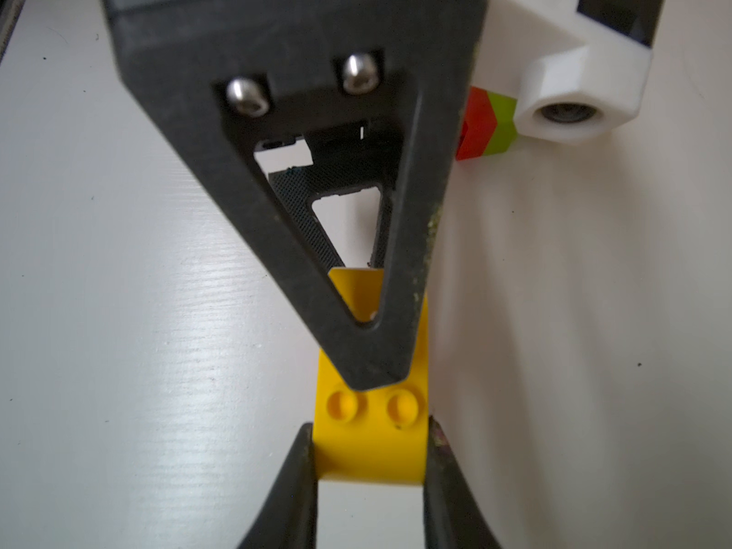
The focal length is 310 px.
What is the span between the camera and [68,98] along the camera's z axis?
0.228 meters

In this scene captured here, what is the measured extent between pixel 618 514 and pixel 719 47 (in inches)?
13.10

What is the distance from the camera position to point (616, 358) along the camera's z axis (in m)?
0.179

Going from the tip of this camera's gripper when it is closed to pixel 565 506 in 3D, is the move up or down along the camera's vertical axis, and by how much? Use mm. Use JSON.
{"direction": "down", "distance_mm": 62}

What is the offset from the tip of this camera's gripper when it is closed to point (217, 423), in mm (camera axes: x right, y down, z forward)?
(-83, 27, 75)

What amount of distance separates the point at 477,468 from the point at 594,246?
0.481 ft

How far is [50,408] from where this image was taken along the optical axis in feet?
0.565

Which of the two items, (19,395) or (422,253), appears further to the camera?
(19,395)

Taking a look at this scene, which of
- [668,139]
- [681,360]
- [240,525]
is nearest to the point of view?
[240,525]

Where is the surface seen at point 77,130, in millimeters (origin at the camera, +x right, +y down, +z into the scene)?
(-209, -97, 220)

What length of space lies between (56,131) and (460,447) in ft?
1.096

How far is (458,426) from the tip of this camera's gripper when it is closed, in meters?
0.094

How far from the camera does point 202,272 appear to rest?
0.193 metres

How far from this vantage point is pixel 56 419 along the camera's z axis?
0.561 ft

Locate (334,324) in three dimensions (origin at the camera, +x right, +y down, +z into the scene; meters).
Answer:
(-0.007, 0.011, 0.071)

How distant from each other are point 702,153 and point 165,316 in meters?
0.375

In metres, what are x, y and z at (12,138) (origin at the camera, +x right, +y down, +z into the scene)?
(-0.254, -0.091, 0.218)

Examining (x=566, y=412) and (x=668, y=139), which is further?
(x=668, y=139)

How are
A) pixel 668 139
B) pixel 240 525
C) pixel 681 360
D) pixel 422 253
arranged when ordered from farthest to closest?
pixel 668 139 → pixel 681 360 → pixel 240 525 → pixel 422 253

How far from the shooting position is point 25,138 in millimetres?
219

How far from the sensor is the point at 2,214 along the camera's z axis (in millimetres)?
203

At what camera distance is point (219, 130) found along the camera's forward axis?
0.165ft

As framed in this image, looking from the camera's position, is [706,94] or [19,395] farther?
[706,94]

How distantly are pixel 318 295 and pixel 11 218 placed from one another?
0.868ft

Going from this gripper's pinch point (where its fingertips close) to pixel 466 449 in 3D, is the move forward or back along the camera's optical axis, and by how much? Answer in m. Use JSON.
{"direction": "forward", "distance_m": 0.071}

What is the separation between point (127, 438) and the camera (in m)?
0.169

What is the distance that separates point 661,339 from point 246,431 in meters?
0.245
